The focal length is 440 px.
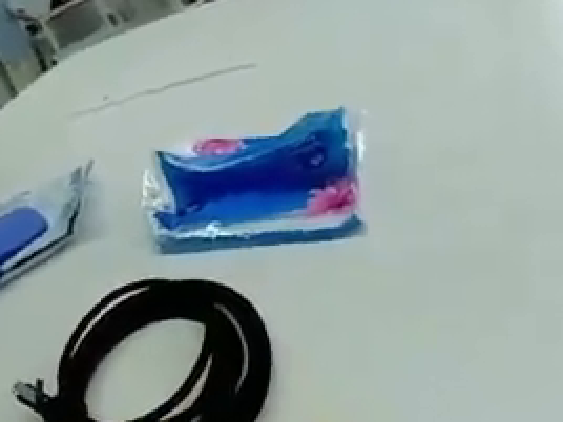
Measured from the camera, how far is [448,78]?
0.345 metres

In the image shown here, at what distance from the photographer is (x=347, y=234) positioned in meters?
0.234

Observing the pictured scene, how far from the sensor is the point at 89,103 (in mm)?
609

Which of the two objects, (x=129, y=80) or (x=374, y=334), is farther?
(x=129, y=80)

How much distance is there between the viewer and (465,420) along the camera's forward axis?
0.137 meters

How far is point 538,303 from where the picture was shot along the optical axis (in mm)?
165

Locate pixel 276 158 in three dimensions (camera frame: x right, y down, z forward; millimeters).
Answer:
(-3, -32, 266)

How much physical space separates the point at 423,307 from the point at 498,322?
0.035m

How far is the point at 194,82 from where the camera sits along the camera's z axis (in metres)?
0.516

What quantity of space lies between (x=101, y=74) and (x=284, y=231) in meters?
0.666

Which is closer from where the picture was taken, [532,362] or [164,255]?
[532,362]

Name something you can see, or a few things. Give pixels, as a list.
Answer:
- coiled black cable (171, 357)

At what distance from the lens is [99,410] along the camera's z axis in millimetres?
181

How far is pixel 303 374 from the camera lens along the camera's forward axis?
6.82 inches

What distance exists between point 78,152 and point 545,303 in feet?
1.511

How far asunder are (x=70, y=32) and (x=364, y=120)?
3145mm

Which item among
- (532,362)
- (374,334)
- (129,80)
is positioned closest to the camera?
(532,362)

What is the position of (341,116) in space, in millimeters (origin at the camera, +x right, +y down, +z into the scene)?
(35, -54, 251)
